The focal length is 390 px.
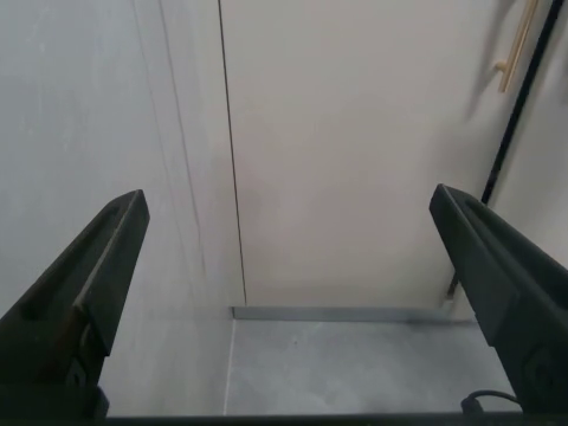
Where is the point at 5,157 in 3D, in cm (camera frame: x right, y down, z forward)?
(-10.7, -2.1, 14.2)

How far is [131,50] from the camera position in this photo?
25.0cm

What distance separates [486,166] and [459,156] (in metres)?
0.050

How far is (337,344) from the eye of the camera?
828 mm

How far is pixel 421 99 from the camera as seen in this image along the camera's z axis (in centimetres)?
52.6

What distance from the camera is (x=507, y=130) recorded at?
22.47 inches

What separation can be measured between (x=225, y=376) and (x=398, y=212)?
0.445 metres

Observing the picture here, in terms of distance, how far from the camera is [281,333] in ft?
2.762

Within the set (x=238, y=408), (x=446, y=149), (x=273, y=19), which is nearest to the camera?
(x=273, y=19)

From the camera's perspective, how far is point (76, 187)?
0.627 feet

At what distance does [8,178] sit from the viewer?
5.69 inches

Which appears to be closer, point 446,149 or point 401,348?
point 446,149

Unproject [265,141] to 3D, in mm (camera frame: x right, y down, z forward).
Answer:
(-27, -102, 553)

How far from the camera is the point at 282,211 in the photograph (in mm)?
632

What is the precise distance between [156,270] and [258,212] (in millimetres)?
321

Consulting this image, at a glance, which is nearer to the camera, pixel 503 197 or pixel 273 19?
pixel 273 19

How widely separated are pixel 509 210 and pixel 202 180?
509 millimetres
